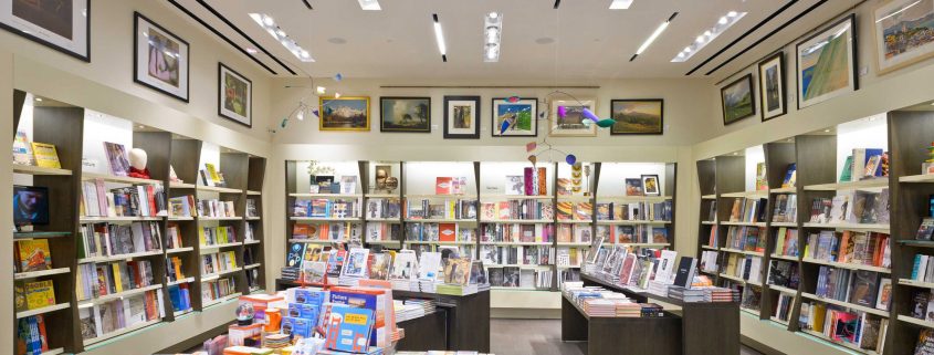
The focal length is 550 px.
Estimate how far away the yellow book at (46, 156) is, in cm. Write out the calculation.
Edges: (31, 142), (60, 168)
Physical size ≈ 28.5 cm
Size in pixels = √((60 - 31)² + (168 - 142)²) = 39 px
Distance = focal length · physical size / size in pixels = 550 · 28.5 / 39 = 401.9 cm
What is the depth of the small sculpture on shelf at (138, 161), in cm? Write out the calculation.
Edges: (139, 148), (139, 178)
Physical size ≈ 28.4 cm
Size in pixels = 178 - 148 = 30 px
Distance = focal length · physical size / size in pixels = 550 · 28.4 / 30 = 520.7 cm
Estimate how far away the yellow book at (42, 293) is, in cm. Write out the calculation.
Edges: (26, 294), (55, 294)
Physical size ≈ 21.2 cm
Size in pixels = 55 - 26 = 29 px
Distance = focal length · physical size / size in pixels = 550 · 21.2 / 29 = 402.1 cm
